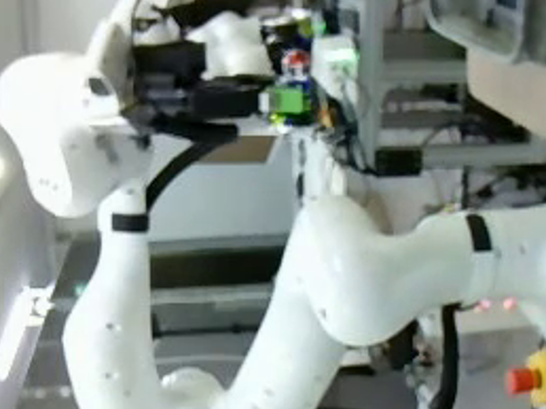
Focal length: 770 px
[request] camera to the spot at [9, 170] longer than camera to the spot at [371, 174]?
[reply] yes
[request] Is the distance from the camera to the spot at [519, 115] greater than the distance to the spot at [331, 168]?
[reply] no
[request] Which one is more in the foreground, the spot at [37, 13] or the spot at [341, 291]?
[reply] the spot at [341, 291]
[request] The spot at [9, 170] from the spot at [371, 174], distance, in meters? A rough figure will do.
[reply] 3.2 metres
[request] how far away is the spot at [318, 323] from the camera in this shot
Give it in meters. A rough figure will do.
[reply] 0.9 metres
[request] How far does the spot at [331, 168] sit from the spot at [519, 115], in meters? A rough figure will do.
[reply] 1.7 metres
